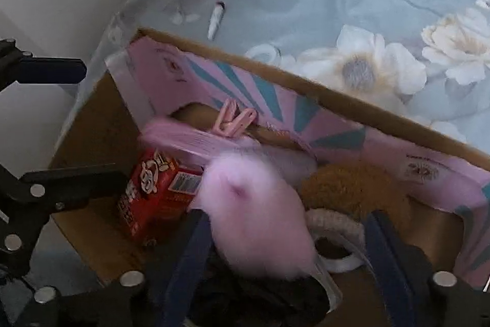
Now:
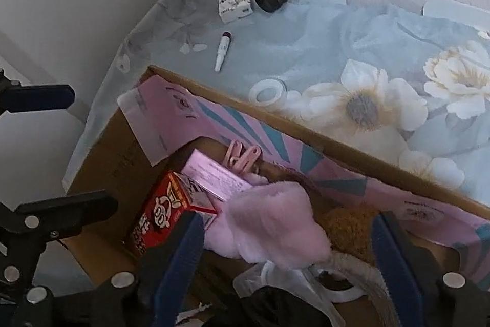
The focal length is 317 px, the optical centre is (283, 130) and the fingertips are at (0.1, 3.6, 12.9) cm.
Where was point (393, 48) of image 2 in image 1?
[391, 16]
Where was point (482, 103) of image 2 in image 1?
[482, 69]
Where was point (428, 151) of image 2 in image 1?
[428, 115]
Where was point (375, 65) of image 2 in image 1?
[371, 30]
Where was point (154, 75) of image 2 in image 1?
[144, 36]
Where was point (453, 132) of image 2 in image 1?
[453, 97]
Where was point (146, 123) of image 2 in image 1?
[135, 85]
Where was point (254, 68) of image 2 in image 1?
[248, 36]
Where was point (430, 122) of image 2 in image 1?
[429, 87]
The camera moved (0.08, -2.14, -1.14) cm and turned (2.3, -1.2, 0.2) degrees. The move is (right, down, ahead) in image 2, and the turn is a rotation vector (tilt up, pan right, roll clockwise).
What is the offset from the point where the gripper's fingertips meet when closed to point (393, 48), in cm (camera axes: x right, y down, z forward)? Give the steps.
In image 1: (391, 16)
Lens distortion: too large to triangulate
Estimated depth ≈ 32.1 cm
Right of the camera ≈ 12.0 cm
Down from the camera ≈ -8.8 cm
From the fingertips = (right, down, depth) - fingertips = (12.0, -8.8, 32.1) - (0.1, 3.6, 12.9) = (11.9, -12.4, 19.2) cm
Would the fingertips close on that exact spot? no
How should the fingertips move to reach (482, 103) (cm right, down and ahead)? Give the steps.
In image 1: (482, 69)
Lens distortion: too large to triangulate
Estimated depth ≈ 26.2 cm
Right of the camera ≈ 19.3 cm
Down from the camera ≈ -2.6 cm
From the fingertips = (right, down, depth) - fingertips = (19.3, -2.6, 26.2) - (0.1, 3.6, 12.9) = (19.2, -6.2, 13.3) cm
Would the fingertips close on that exact spot? no
